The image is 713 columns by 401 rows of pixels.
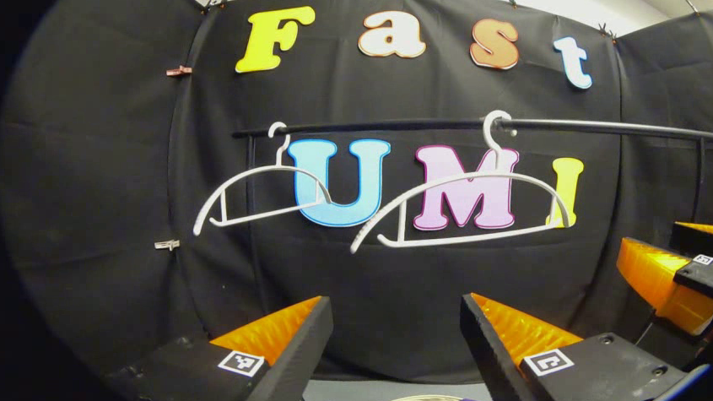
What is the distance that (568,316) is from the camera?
79.7 centimetres

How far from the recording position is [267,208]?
0.856m

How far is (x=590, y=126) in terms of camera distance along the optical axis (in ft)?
0.816

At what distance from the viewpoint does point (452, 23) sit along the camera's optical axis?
735mm

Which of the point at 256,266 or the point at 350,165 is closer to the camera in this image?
the point at 256,266

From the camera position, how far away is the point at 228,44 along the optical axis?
0.817m

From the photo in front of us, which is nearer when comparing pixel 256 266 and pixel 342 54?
pixel 256 266

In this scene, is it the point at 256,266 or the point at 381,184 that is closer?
the point at 256,266

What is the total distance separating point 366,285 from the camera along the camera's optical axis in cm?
83.8

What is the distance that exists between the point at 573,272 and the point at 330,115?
1.122 m

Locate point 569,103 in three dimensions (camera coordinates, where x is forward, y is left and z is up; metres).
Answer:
(0.700, -0.775, 0.390)

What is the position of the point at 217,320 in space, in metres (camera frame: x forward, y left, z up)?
(0.919, 0.598, -0.580)

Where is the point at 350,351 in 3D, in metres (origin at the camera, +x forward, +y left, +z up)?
(0.897, 0.047, -0.667)

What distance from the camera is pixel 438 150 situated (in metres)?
0.779

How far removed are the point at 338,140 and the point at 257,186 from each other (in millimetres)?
320

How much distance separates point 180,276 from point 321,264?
616 millimetres

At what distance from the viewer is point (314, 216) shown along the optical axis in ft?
2.712

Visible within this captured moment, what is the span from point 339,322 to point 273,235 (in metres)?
0.416

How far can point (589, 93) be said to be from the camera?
668 mm

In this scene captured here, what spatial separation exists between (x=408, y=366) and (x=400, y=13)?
1556mm

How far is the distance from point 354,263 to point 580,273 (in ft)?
2.919
